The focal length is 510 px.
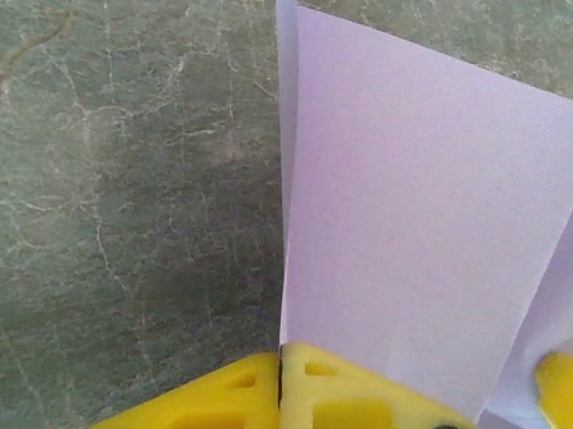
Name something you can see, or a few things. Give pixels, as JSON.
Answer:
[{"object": "paper", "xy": [418, 224]}]

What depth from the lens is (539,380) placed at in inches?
6.11

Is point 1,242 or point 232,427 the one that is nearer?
point 232,427

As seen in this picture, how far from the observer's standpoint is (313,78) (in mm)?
164

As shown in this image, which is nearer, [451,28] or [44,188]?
[44,188]

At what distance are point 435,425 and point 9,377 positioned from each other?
0.092 meters

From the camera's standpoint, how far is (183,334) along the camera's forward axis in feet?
0.454

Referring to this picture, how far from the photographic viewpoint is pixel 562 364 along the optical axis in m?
0.151

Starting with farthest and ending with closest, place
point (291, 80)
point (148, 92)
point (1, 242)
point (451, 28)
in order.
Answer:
point (451, 28) → point (291, 80) → point (148, 92) → point (1, 242)

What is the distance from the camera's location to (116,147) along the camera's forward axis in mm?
125

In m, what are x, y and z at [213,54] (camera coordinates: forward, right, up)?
(0.143, -0.021, 0.046)

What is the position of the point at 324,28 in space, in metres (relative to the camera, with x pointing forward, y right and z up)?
(0.170, 0.013, 0.064)

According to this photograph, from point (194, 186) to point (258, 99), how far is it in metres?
0.035

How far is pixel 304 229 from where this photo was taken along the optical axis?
6.16 inches

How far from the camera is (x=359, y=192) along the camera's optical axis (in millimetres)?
163

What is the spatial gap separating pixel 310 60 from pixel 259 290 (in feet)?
0.250

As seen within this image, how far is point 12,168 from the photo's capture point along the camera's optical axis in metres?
0.110

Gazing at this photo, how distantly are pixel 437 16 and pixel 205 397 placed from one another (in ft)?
0.655
